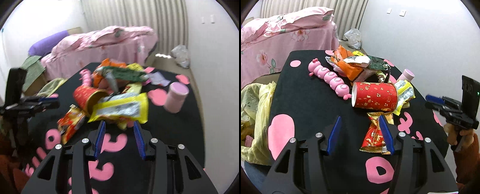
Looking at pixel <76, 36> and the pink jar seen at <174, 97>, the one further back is pixel <76, 36>.
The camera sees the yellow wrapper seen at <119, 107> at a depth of one hundred eighty-one millimetres.
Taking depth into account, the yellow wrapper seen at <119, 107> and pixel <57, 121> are one hundred eighty-seven millimetres apart.
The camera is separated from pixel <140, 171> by one hundred twenty-seven millimetres.
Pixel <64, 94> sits three hundred two millimetres from the camera.
